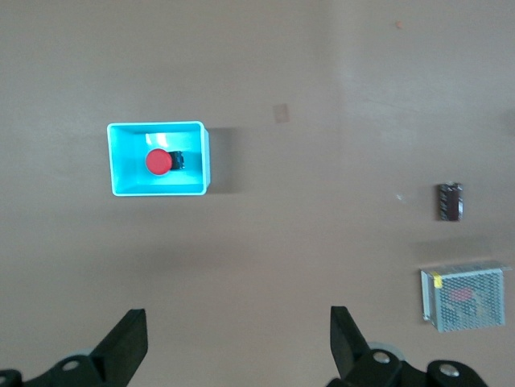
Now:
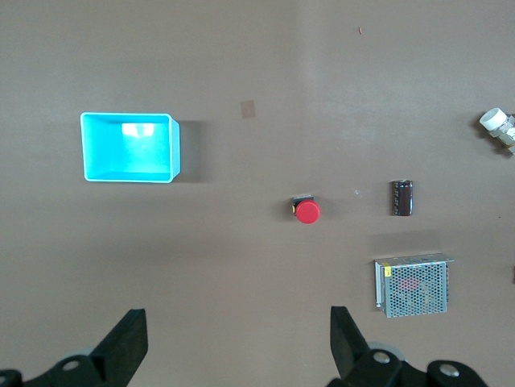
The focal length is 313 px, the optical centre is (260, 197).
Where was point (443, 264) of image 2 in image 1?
[499, 272]
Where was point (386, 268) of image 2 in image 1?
[436, 277]
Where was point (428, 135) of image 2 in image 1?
[476, 133]
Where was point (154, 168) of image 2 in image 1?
[184, 179]
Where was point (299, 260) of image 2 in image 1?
[339, 271]
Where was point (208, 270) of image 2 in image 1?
[242, 285]
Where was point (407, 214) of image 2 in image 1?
[456, 218]
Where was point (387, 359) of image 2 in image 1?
on the gripper
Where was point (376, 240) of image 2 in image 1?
[421, 248]
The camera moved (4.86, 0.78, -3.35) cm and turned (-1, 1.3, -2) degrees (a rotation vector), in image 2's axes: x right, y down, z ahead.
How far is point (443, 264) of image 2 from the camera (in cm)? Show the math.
Same point in image 1: (499, 272)
Lens distortion: small
Corrected for the turn = (499, 272) rotated by (1, -1.3, 2) degrees = (484, 273)
Parallax in x = 484 − 443 = 41 px
Pixels from centre = 484 − 260 = 224 px
Depth = (focal length × move right − pixels from centre × move ahead) / parallax = (313 × 4.86 − 224 × (-3.35)) / 41 = (1521.18 − (-750.4)) / 41 = 2271.58 / 41 = 55.4 cm
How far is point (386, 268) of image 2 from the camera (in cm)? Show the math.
Same point in image 1: (436, 277)
Lens distortion: small
Corrected for the turn = (436, 277) rotated by (1, -1.3, 2) degrees = (423, 276)
Parallax in x = 423 − 386 = 37 px
Pixels from centre = 423 − 260 = 163 px
Depth = (focal length × move right − pixels from centre × move ahead) / parallax = (313 × 4.86 − 163 × (-3.35)) / 37 = (1521.18 − (-546.05)) / 37 = 2067.23 / 37 = 55.9 cm
